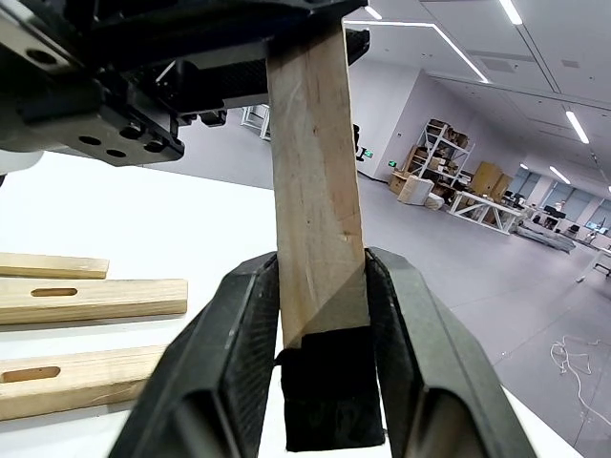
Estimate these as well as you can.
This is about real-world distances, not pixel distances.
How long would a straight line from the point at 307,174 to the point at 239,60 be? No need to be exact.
0.04m
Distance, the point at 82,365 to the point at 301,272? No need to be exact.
0.22m
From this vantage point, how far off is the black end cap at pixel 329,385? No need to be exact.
0.09m
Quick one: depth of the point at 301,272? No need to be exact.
0.10m
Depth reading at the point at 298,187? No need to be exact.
0.10m
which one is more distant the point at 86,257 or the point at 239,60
the point at 86,257
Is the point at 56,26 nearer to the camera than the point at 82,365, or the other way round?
the point at 56,26
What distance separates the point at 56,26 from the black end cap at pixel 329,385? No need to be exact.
0.13m
